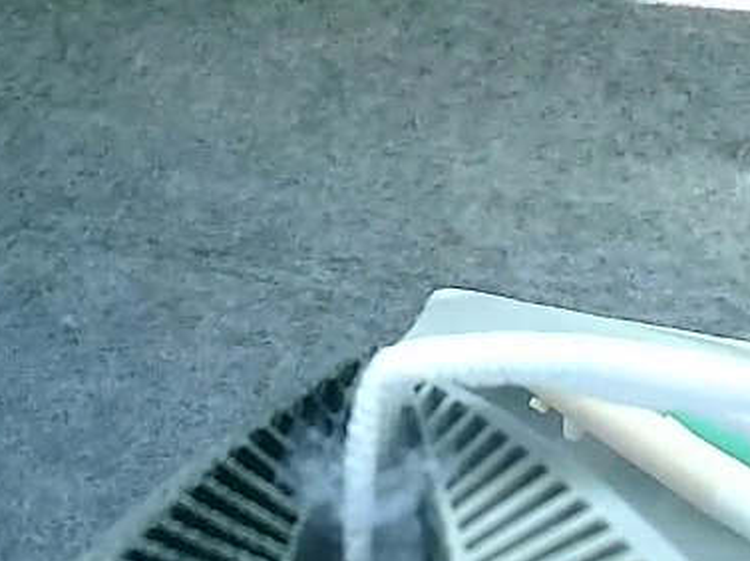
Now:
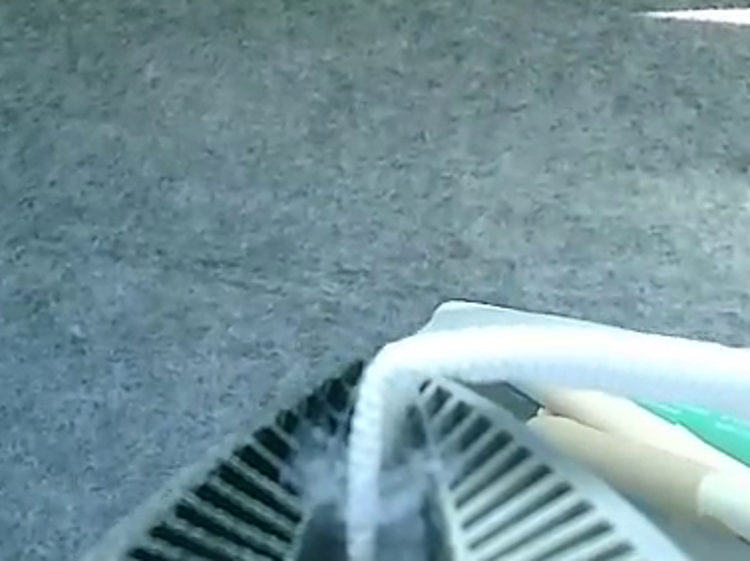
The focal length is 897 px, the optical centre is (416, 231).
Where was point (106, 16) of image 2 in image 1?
[94, 5]
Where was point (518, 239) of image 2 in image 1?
[509, 226]
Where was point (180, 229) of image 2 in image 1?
[171, 218]
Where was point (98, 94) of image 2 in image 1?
[87, 83]
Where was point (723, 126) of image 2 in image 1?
[712, 112]
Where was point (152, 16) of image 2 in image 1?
[140, 5]
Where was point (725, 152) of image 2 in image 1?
[715, 138]
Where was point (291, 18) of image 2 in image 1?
[280, 6]
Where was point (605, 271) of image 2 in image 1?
[596, 257]
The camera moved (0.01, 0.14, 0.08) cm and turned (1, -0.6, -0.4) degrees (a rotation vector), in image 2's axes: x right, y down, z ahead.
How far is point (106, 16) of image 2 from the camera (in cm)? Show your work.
In image 1: (94, 5)
Lens distortion: small
Without the rotation = (94, 5) rotated by (-1, 0.6, 0.4) degrees = (107, 20)
Disparity in y = 20 - 16 = 4 px, too small to triangulate
Estimated depth: about 36.2 cm
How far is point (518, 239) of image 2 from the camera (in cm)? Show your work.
In image 1: (509, 226)
Lens distortion: small
Without the rotation = (509, 226) rotated by (-1, 0.6, 0.4) degrees = (518, 242)
Disparity in y = 242 - 239 = 3 px, too small to triangulate
Estimated depth: about 30.8 cm
